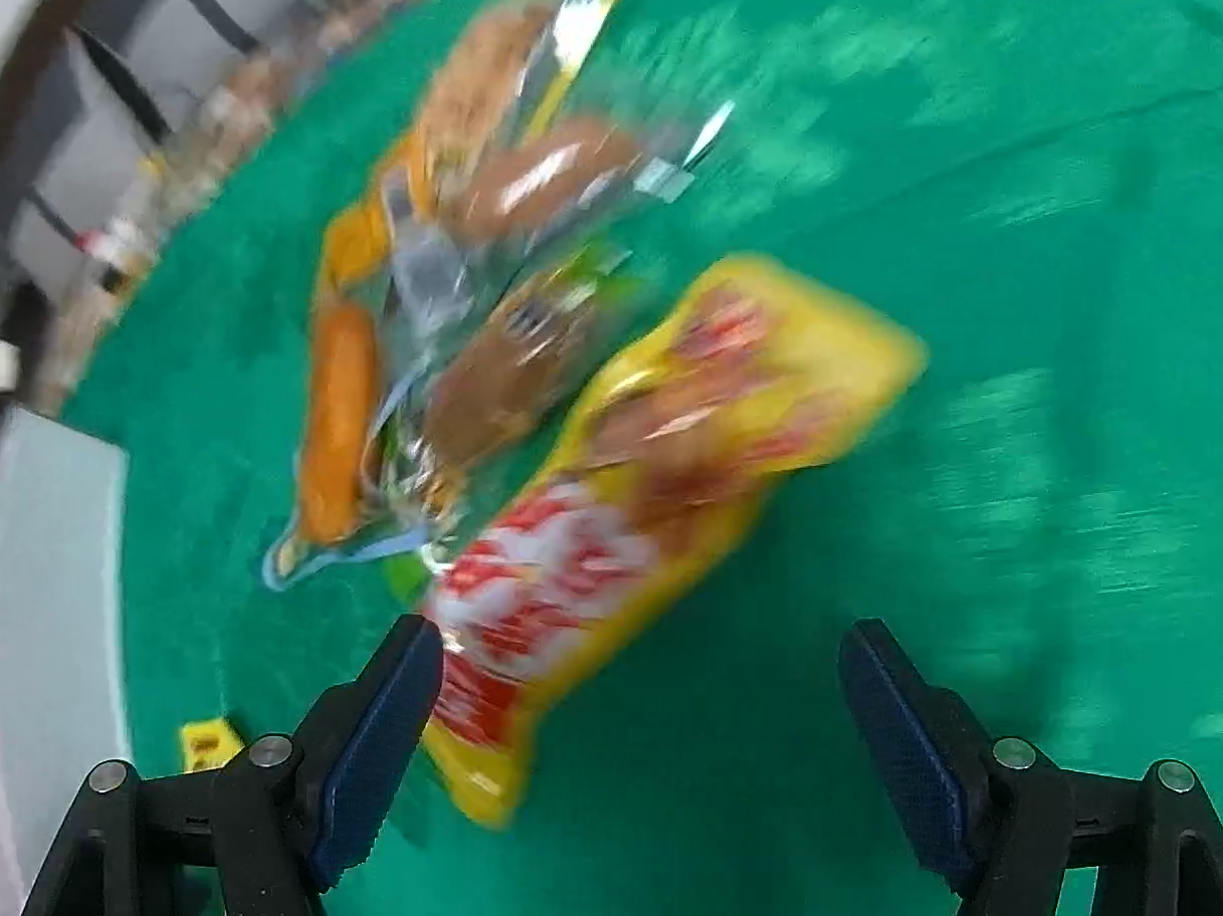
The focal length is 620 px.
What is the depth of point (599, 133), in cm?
16.3
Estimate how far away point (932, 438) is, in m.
0.118
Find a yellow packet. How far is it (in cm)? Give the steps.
Pixel: (769, 373)
Edges: (554, 449), (697, 582)
Span in pixels = √((697 − 554)² + (582 − 449)²) = 195 px
Physical span ≈ 4.1 cm
Distance = focal length × physical span ÷ span in pixels = 620 × 4.1 ÷ 195 = 13.0 cm
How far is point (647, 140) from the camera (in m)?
0.170
